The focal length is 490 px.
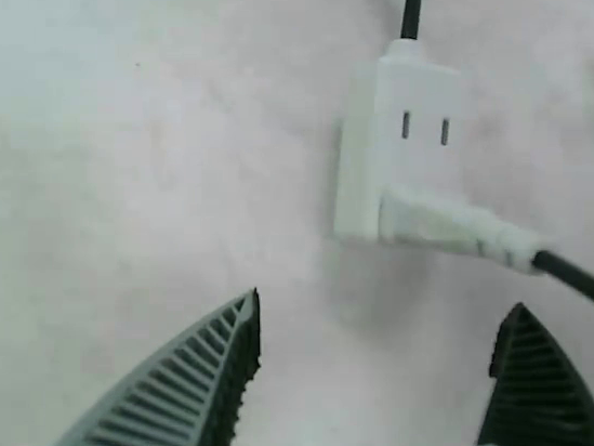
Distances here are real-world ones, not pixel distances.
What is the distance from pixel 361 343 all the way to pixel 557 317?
5.6 centimetres

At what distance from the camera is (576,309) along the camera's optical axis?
140mm

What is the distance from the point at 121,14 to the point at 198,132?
0.050 m

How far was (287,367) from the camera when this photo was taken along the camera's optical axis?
15.3cm

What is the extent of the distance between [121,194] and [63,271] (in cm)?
3.4

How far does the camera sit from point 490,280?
0.471 feet

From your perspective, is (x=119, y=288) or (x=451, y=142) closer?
(x=451, y=142)

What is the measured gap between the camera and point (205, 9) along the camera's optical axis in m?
0.160

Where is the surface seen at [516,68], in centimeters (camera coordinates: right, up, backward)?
(6.4, 4.5, -14.3)

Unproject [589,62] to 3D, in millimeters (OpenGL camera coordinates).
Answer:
(83, 46, -140)

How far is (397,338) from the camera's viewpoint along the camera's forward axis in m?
0.148

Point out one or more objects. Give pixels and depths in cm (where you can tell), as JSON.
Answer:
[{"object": "white plug", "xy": [445, 230]}, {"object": "white socket block", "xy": [396, 142], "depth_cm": 13.8}]

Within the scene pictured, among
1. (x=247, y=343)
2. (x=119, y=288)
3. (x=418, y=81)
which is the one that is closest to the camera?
(x=247, y=343)

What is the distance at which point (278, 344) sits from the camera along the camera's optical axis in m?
0.154

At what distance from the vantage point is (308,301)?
0.500ft

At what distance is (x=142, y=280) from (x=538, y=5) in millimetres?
148

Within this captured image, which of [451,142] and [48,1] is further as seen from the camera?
[48,1]

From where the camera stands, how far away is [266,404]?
154mm
